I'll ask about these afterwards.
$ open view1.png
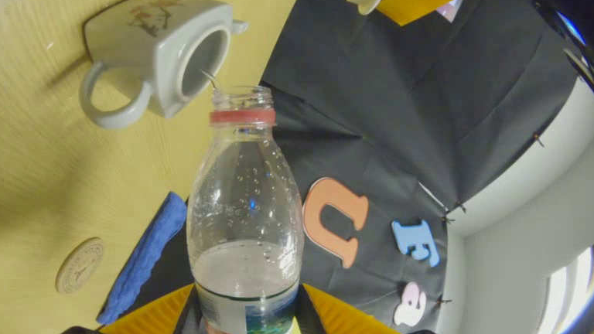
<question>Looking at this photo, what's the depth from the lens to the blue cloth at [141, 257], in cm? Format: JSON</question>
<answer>{"result_cm": 37.4}</answer>
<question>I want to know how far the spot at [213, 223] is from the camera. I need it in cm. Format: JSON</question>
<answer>{"result_cm": 9.3}</answer>
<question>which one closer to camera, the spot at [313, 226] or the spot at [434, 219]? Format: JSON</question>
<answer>{"result": "spot at [313, 226]"}</answer>
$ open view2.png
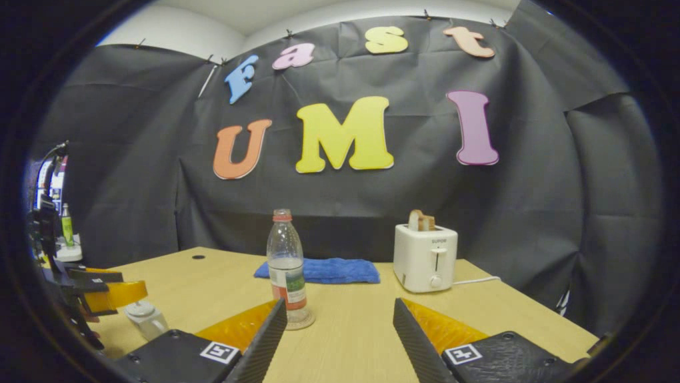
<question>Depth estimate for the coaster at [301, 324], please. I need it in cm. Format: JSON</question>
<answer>{"result_cm": 29.8}</answer>
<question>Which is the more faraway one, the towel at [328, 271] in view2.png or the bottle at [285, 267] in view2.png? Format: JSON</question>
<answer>{"result": "towel"}</answer>
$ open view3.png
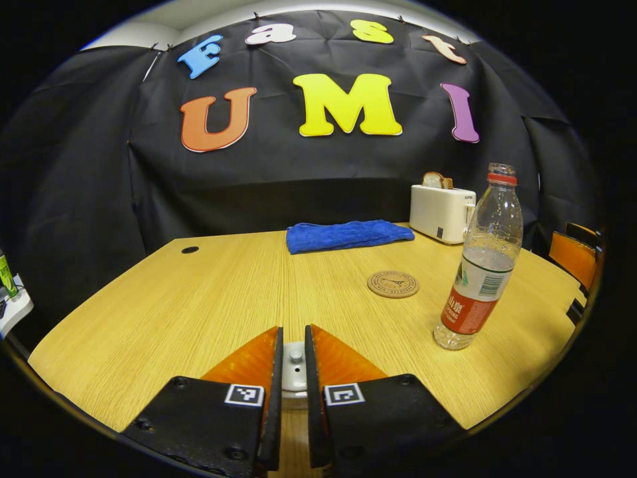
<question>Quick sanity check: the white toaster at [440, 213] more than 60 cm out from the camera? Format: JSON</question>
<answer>{"result": false}</answer>
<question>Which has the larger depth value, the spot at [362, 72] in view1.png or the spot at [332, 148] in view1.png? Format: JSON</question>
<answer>{"result": "spot at [332, 148] in view1.png"}</answer>
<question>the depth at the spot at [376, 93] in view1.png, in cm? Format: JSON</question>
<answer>{"result_cm": 99.4}</answer>
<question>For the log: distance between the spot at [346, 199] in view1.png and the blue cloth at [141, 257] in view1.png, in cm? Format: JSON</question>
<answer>{"result_cm": 79.4}</answer>
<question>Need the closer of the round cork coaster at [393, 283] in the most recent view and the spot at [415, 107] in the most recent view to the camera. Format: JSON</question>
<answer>{"result": "round cork coaster at [393, 283] in the most recent view"}</answer>
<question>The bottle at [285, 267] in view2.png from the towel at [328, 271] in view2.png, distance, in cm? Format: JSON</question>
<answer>{"result_cm": 28.9}</answer>
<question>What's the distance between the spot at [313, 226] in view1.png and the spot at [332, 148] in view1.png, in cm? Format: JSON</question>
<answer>{"result_cm": 42.4}</answer>
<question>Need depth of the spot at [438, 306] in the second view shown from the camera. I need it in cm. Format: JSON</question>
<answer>{"result_cm": 34.5}</answer>
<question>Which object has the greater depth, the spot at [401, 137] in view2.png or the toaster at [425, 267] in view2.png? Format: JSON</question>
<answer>{"result": "spot at [401, 137] in view2.png"}</answer>
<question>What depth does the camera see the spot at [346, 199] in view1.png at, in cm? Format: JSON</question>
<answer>{"result_cm": 98.9}</answer>
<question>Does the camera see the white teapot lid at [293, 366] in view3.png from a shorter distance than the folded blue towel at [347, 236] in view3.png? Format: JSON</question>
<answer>{"result": true}</answer>
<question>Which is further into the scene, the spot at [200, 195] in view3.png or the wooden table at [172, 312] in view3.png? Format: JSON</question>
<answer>{"result": "spot at [200, 195] in view3.png"}</answer>
